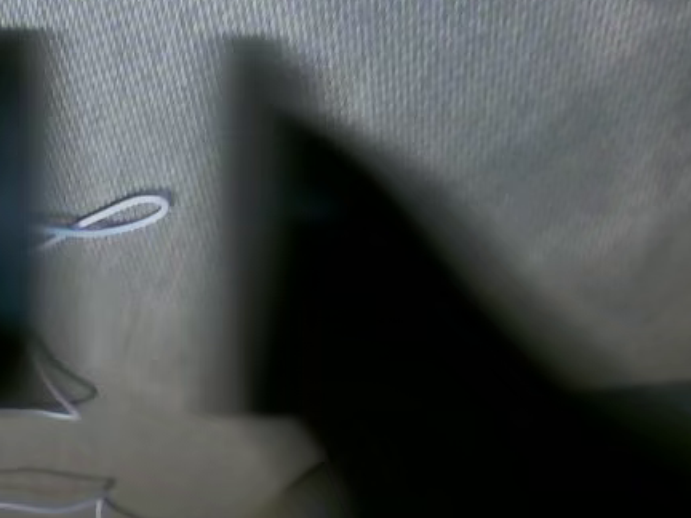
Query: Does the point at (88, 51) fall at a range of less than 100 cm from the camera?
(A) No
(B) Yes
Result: B
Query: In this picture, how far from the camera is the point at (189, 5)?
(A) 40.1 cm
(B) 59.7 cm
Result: B
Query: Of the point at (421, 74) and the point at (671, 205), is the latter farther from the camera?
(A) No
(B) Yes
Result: B
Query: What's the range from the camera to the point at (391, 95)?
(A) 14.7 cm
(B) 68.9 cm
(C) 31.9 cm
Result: B
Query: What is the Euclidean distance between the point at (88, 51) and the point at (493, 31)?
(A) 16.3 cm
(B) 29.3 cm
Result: B
